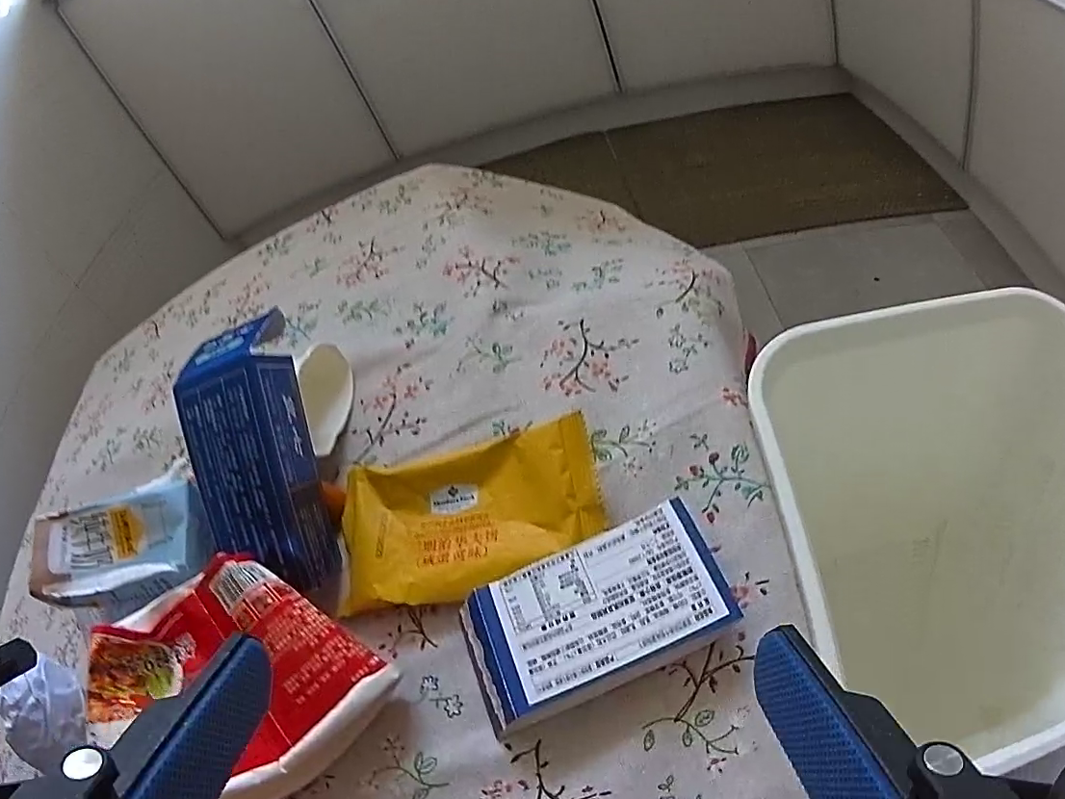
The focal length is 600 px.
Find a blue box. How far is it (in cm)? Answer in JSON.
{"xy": [256, 462], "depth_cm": 25.0}
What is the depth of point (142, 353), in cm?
47.9
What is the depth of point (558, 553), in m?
0.231
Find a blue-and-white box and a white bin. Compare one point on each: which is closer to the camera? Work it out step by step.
Blue-and-white box: at (603, 616), depth ≈ 21.2 cm
White bin: at (978, 529), depth ≈ 35.9 cm
Compare the depths: 21.2 < 35.9
Answer: blue-and-white box
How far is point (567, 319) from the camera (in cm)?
31.9
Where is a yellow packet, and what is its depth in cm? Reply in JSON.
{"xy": [467, 509], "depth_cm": 26.6}
